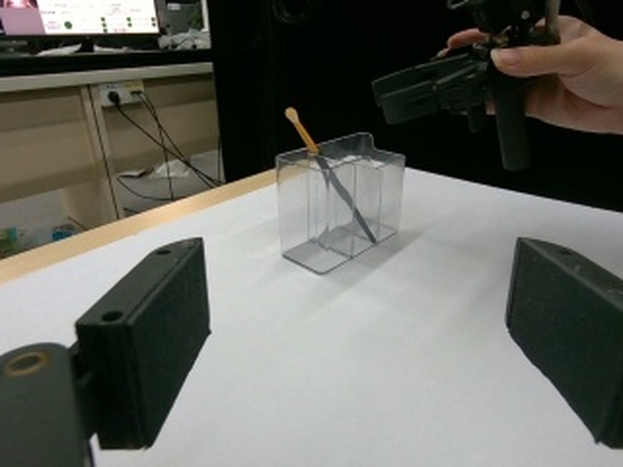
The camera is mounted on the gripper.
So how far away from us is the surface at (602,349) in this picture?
The distance from the camera to the surface at (602,349) is 3 in.
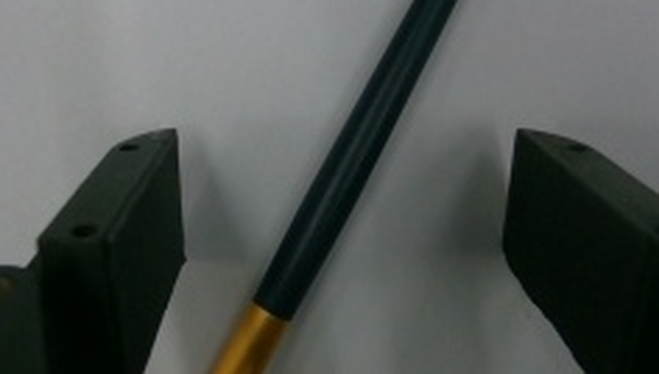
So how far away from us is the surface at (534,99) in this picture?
The distance from the camera to the surface at (534,99) is 4 in.
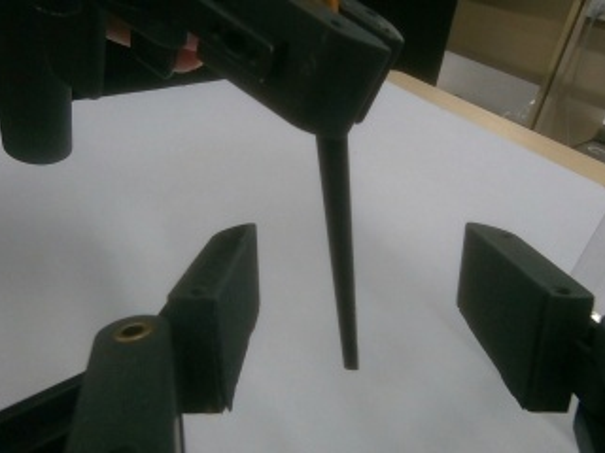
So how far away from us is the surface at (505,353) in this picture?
The distance from the camera to the surface at (505,353) is 3 in.
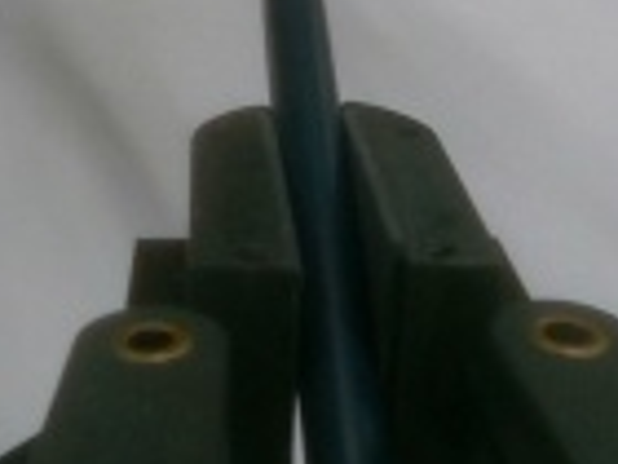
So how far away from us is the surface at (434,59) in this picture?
The distance from the camera to the surface at (434,59) is 12 in.
